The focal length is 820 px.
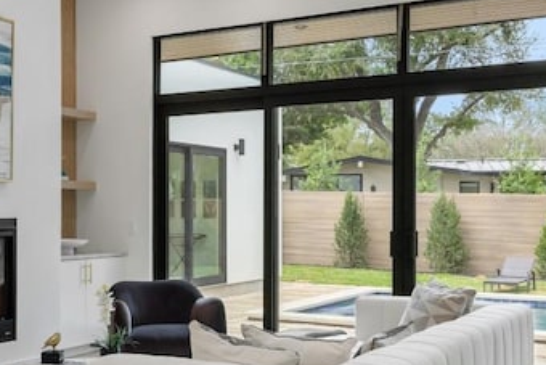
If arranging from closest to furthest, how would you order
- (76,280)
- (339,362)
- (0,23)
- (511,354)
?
1. (339,362)
2. (511,354)
3. (0,23)
4. (76,280)

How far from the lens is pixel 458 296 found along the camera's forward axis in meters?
4.40

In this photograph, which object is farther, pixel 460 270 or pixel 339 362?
pixel 460 270

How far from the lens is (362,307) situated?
5413 millimetres

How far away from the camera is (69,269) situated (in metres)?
6.73

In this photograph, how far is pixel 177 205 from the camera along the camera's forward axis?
7493 mm

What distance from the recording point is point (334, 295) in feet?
22.1

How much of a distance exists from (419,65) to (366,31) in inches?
20.7

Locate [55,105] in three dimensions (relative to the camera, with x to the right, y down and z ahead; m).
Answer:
(-1.69, -0.60, 6.24)

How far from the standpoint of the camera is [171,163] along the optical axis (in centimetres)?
752

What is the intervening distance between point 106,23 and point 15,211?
2546mm

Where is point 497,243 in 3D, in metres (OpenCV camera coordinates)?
(1.61, 0.45, 6.14)

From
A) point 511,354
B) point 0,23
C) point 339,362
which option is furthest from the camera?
point 0,23

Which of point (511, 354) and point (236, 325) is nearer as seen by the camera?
point (511, 354)

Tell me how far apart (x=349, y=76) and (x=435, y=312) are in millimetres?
2824

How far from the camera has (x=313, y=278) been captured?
684cm

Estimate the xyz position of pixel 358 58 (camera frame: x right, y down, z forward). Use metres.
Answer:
(0.67, -0.98, 6.68)

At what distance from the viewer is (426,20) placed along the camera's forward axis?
253 inches

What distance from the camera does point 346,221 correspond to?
22.0ft

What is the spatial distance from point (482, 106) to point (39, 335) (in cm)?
373

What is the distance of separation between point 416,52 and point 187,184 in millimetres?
2375

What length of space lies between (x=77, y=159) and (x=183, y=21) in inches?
65.3

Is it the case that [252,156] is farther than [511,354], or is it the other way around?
[252,156]
